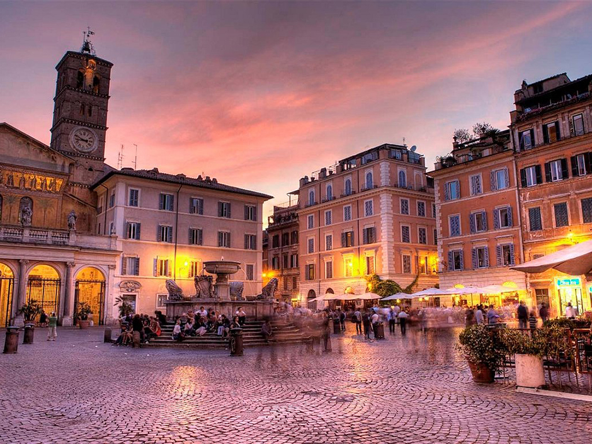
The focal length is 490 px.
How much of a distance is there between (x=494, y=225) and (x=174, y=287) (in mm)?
24936

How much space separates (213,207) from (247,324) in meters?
25.3

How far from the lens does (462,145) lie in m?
42.0

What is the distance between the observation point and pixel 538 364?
336 inches

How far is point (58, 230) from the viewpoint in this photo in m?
35.1

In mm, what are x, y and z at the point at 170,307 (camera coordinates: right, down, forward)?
(-5925, 4035, 23247)

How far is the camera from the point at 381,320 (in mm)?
23435

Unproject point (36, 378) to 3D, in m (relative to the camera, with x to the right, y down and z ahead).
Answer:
(-5.75, 3.47, 10.92)

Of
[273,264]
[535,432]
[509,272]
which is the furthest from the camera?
[273,264]

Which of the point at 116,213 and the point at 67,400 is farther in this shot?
the point at 116,213

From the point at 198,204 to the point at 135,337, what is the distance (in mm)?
26158

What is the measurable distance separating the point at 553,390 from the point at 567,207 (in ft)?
93.3

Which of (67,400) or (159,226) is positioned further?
(159,226)

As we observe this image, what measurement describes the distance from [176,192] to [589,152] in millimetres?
32099

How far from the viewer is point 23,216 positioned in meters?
34.0

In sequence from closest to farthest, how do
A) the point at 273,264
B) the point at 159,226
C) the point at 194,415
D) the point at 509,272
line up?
the point at 194,415 → the point at 509,272 → the point at 159,226 → the point at 273,264

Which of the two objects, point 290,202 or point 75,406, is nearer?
point 75,406

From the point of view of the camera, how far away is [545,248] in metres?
33.8

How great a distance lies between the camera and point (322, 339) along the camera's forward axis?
1838 cm

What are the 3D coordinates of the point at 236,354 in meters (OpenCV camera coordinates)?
(-1.91, 4.27, 15.73)

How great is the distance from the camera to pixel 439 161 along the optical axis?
140 ft

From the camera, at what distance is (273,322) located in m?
21.7

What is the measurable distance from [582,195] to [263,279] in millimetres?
38196
